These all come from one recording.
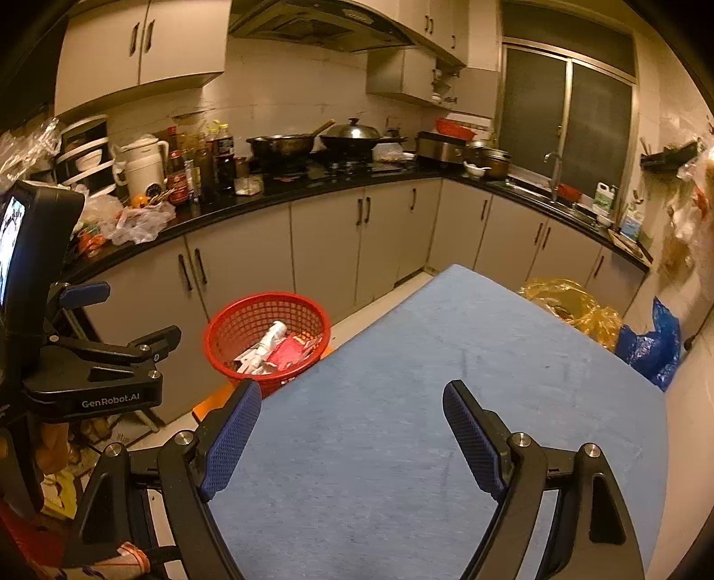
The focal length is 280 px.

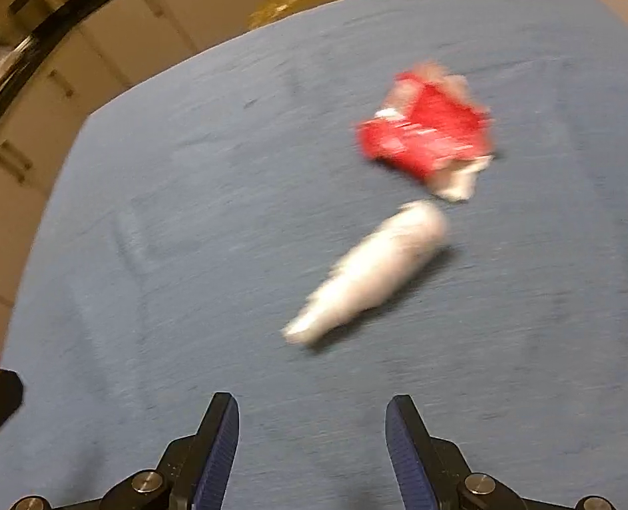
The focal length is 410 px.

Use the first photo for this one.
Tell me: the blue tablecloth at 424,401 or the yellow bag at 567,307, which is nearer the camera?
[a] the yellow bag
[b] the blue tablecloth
[b] the blue tablecloth

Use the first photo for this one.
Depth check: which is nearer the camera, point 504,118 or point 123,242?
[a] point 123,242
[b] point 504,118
[a] point 123,242

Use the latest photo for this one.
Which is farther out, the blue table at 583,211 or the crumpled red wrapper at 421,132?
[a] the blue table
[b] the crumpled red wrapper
[b] the crumpled red wrapper

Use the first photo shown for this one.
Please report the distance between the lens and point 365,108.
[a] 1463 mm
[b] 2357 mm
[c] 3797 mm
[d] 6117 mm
[a] 1463 mm

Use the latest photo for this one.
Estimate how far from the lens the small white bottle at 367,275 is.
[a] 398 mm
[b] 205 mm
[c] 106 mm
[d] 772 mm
[b] 205 mm

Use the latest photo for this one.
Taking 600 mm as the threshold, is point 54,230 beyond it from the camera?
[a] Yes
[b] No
[b] No

